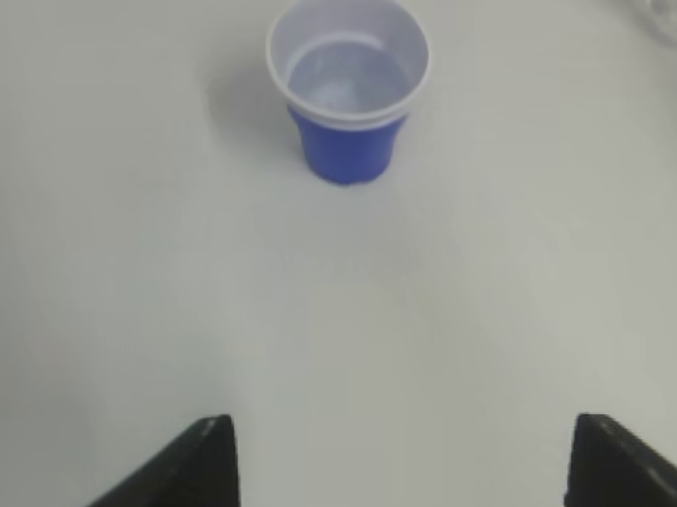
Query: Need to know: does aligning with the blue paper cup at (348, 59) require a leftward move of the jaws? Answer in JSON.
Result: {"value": true}
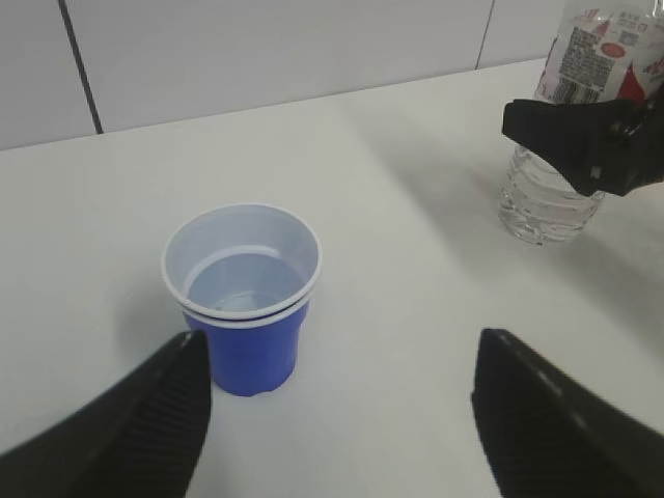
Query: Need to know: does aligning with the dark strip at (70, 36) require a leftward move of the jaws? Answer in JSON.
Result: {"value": true}
